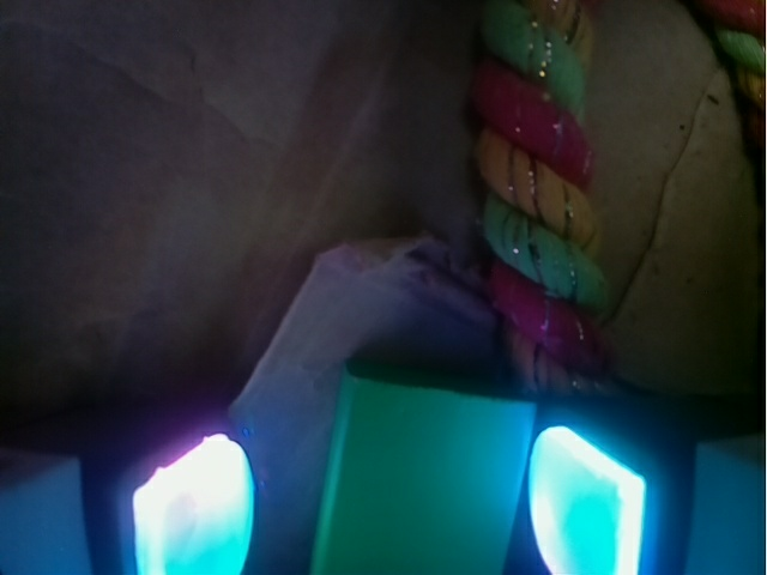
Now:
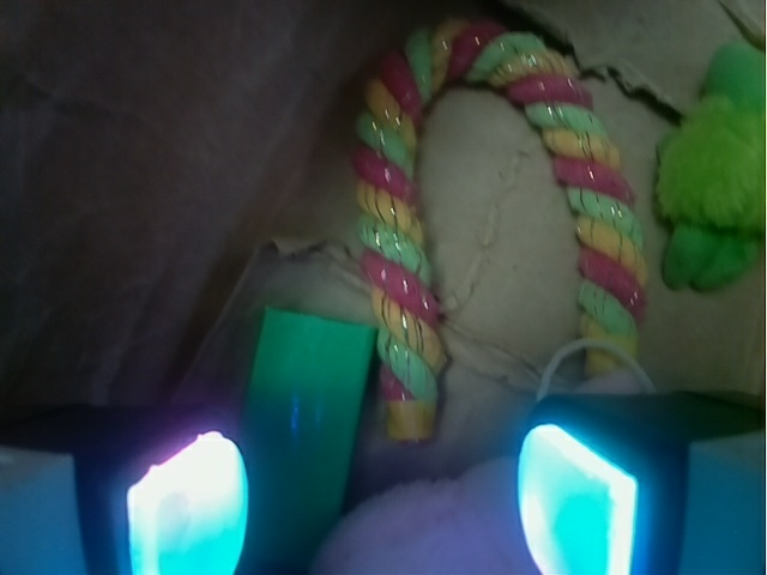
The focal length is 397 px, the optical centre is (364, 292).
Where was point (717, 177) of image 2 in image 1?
out of view
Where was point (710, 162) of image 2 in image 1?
out of view
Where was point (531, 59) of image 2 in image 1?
out of view
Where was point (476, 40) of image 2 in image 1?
out of view
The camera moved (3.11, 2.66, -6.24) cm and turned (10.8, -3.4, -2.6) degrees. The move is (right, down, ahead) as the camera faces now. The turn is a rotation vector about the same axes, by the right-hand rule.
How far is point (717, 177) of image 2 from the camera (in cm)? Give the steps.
Match in image 1: out of view, so can't triangulate
Depth ≈ 12.2 cm
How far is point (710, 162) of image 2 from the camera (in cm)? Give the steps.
Match in image 1: out of view, so can't triangulate
Depth ≈ 12.4 cm
